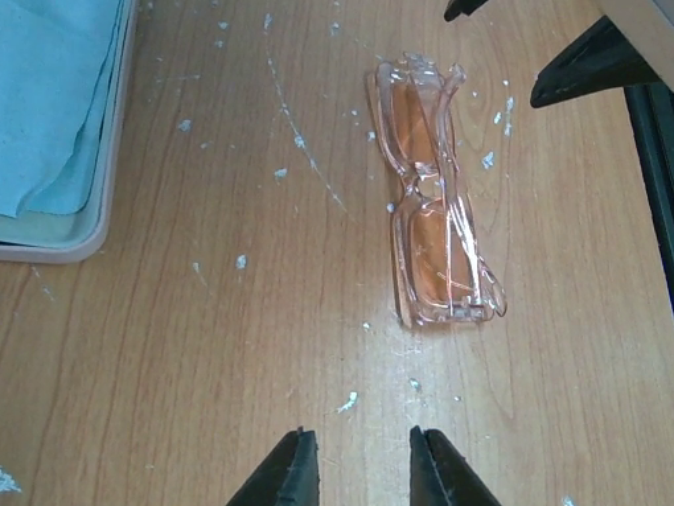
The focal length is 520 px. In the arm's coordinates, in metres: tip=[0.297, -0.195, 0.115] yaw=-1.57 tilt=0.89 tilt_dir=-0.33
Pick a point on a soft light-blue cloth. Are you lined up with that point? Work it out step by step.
Soft light-blue cloth: at (25, 20)
Going straight down, the gripper lands at: (255, 477)
Offset right in the image ≈ -0.109 m
Offset up in the image ≈ 0.168 m
Image right, in the arm's axes = (cos(yaw), sin(yaw)) = (cos(-1.57), sin(-1.57)) = (0.001, -1.000)
Image up, in the arm's axes = (-sin(yaw), cos(yaw)) = (1.000, 0.001)
Move = offset right × image right + offset up × image up = -0.109 × (0.001, -1.000) + 0.168 × (1.000, 0.001) = (0.168, 0.109) m
Target = tip + move = (0.297, -0.195) + (0.168, 0.109) = (0.465, -0.086) m
Length of the move = √(0.168² + 0.109²) = 0.200 m
Lined up (within 0.02 m)? 0.200 ≥ 0.02, so no
